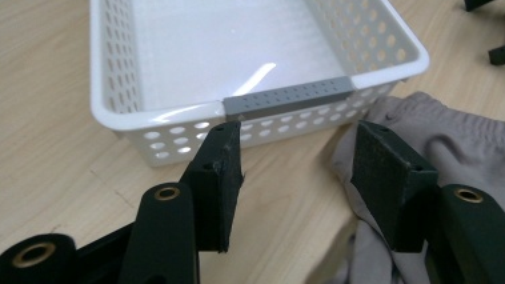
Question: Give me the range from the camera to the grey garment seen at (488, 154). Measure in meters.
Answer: 0.18m

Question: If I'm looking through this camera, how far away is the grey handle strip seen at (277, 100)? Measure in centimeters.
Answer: 16cm

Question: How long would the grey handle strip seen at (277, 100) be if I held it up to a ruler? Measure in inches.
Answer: 3in

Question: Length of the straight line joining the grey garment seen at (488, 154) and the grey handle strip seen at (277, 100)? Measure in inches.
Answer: 5in

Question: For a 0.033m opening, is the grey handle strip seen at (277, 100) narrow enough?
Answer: yes

